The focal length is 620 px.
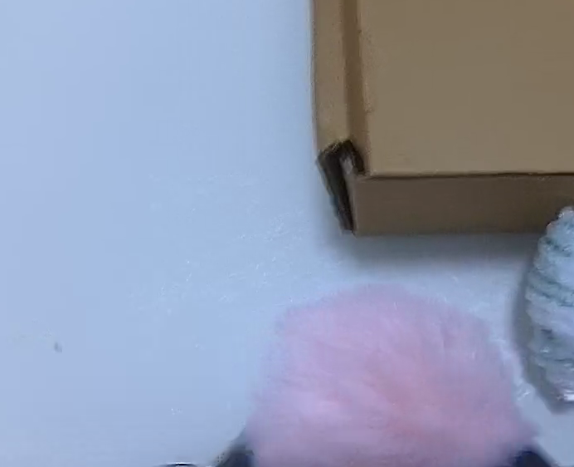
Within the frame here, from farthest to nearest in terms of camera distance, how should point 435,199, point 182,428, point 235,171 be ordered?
point 235,171 → point 182,428 → point 435,199

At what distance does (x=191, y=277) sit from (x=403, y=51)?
108 millimetres

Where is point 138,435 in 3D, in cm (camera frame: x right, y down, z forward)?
(-5.1, 6.6, 19.4)

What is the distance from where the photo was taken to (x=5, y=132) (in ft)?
0.820

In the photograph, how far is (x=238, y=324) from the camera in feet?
0.662

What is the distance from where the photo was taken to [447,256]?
0.636 ft

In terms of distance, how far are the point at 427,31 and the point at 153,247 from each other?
0.413 feet

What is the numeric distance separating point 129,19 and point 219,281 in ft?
0.431

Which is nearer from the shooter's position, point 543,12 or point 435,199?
point 435,199

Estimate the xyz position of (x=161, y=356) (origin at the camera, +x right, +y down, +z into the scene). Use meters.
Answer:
(-0.043, 0.040, 0.203)

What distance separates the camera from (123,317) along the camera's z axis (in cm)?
21.0

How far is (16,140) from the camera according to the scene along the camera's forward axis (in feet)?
0.811

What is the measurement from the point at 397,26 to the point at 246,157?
0.073 m

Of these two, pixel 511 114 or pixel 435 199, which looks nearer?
pixel 435 199

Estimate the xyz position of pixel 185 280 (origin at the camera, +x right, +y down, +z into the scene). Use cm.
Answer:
(-3.5, 1.6, 21.1)

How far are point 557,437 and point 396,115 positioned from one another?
0.116 metres

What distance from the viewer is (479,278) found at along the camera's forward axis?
188 mm

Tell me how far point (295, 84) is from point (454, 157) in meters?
0.069

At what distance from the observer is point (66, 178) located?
23.5cm

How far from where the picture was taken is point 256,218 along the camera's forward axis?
0.214 meters

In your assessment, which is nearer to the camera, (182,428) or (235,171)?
(182,428)

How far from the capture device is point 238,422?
189mm

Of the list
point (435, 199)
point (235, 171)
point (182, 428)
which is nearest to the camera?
point (435, 199)
